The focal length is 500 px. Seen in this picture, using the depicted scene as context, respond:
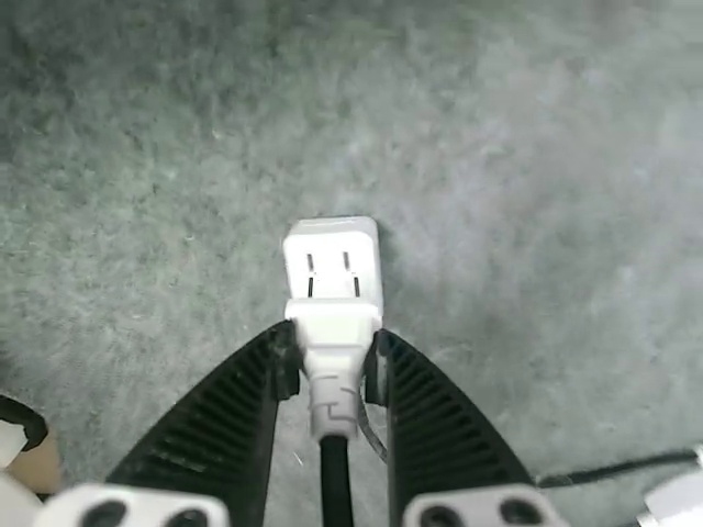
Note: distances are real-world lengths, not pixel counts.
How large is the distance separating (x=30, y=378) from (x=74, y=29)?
0.14 metres

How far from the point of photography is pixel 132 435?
0.22 m

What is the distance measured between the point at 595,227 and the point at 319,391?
134mm

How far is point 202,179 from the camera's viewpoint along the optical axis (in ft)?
0.58

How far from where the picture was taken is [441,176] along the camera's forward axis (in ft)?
0.60

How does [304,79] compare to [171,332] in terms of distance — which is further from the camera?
[171,332]

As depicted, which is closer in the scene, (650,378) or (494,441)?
(494,441)

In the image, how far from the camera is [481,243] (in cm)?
19.4

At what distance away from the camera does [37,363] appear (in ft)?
0.67

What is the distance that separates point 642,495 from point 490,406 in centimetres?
10.6

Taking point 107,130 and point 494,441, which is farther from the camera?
point 107,130

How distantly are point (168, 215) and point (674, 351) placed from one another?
221 millimetres

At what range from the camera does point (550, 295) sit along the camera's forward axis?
0.675ft

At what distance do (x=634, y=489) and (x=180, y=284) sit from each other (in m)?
0.24

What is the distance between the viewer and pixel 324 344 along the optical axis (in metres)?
0.13

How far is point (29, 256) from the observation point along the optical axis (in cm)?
18.6

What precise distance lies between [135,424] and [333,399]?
5.51 inches

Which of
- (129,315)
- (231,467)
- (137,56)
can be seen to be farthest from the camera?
(129,315)

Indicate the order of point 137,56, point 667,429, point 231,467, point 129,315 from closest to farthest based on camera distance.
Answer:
point 231,467, point 137,56, point 129,315, point 667,429

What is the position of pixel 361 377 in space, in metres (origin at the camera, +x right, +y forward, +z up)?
(0.004, 0.126, -0.030)

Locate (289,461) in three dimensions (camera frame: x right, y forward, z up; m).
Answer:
(-0.026, 0.234, -0.094)

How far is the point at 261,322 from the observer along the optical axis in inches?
7.99

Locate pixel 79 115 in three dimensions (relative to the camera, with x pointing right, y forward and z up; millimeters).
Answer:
(-89, 167, 48)
